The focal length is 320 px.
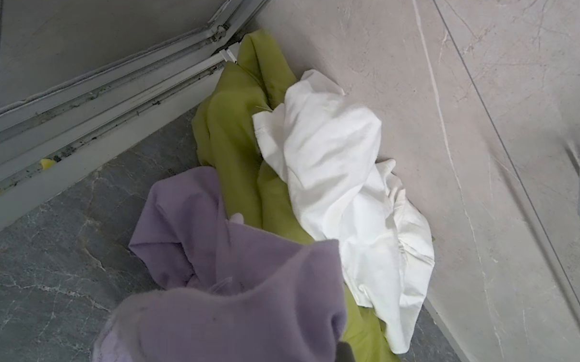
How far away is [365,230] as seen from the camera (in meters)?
0.338

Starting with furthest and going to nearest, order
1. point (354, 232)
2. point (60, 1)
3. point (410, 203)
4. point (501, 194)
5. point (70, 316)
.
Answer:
point (410, 203) → point (501, 194) → point (354, 232) → point (70, 316) → point (60, 1)

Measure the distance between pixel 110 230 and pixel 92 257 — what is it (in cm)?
2.4

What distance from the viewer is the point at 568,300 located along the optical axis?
44.2 centimetres

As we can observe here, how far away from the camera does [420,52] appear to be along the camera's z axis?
37.3 cm

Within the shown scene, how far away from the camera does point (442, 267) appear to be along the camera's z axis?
53.8cm

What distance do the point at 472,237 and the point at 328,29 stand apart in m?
0.359

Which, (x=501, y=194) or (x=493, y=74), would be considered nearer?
(x=493, y=74)

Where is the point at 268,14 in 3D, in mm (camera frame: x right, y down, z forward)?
(-27, -216, 454)

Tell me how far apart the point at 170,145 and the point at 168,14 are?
0.441 feet

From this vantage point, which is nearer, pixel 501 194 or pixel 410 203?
pixel 501 194

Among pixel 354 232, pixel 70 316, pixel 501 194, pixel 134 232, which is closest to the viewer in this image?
pixel 70 316

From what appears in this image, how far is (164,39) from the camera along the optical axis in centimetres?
42.2

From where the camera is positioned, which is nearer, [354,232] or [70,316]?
[70,316]

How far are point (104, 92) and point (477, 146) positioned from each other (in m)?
0.444

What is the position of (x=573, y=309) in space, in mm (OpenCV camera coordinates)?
(438, 186, 446)

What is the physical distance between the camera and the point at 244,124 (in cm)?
32.4

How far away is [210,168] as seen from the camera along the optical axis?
323 millimetres

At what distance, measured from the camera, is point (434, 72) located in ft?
1.232

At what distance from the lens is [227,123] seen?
316mm

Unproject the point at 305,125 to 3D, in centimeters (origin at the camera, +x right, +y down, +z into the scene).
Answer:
(1.4, -4.2, 26.2)

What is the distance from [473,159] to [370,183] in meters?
0.170

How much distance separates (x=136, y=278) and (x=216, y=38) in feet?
1.076
